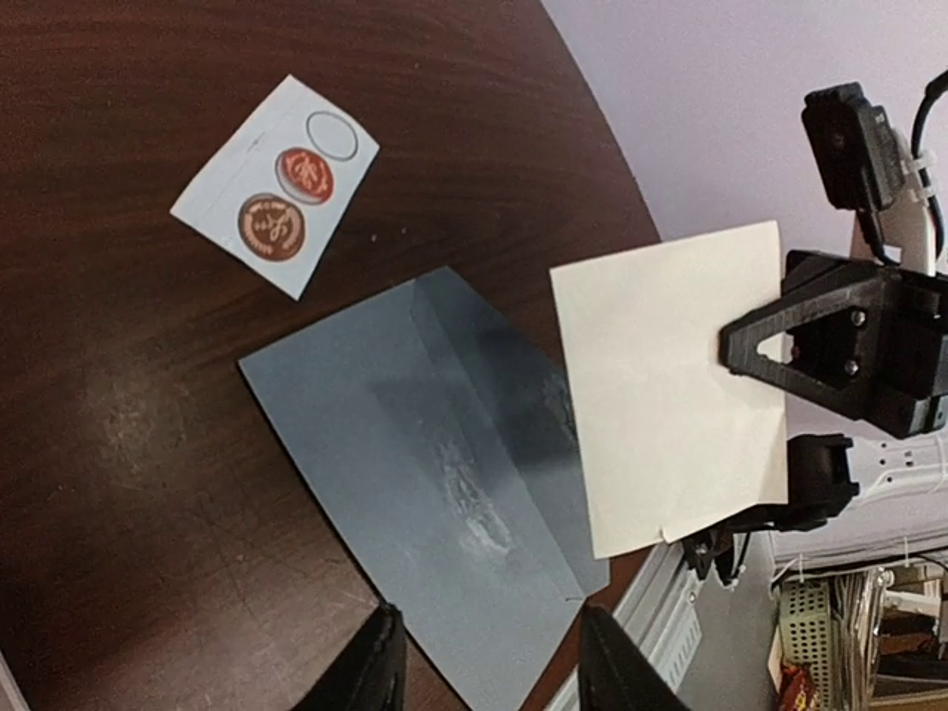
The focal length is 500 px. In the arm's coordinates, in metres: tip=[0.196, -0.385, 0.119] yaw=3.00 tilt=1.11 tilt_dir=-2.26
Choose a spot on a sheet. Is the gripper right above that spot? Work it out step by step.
Sheet: pixel (419, 415)
Spot straight below the gripper: (280, 600)
Offset right in the picture ≈ 0.057 m
Offset up in the picture ≈ 0.089 m
Picture right, in the arm's axes = (cos(yaw), sin(yaw)) = (cos(3.00), sin(3.00)) = (-0.990, 0.141)
Picture up, in the arm's axes = (-sin(yaw), cos(yaw)) = (-0.141, -0.990)
Move = offset right × picture right + offset up × picture up = 0.057 × (-0.990, 0.141) + 0.089 × (-0.141, -0.990) = (-0.069, -0.080) m
Target = tip + move = (0.196, -0.385) + (-0.069, -0.080) = (0.127, -0.465) m
Distance to move = √((-0.069)² + (-0.080)²) = 0.106 m
Lined up (within 0.02 m)? 0.106 ≥ 0.02, so no
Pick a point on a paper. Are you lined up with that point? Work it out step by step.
Paper: pixel (683, 437)
Spot straight below the gripper: (280, 600)
Offset right in the picture ≈ 0.104 m
Offset up in the picture ≈ 0.065 m
Picture right, in the arm's axes = (cos(yaw), sin(yaw)) = (cos(3.00), sin(3.00)) = (-0.990, 0.141)
Picture up, in the arm's axes = (-sin(yaw), cos(yaw)) = (-0.141, -0.990)
Move = offset right × picture right + offset up × picture up = 0.104 × (-0.990, 0.141) + 0.065 × (-0.141, -0.990) = (-0.112, -0.050) m
Target = tip + move = (0.196, -0.385) + (-0.112, -0.050) = (0.084, -0.435) m
Distance to move = √((-0.112)² + (-0.050)²) = 0.123 m
Lined up (within 0.02 m)? 0.123 ≥ 0.02, so no
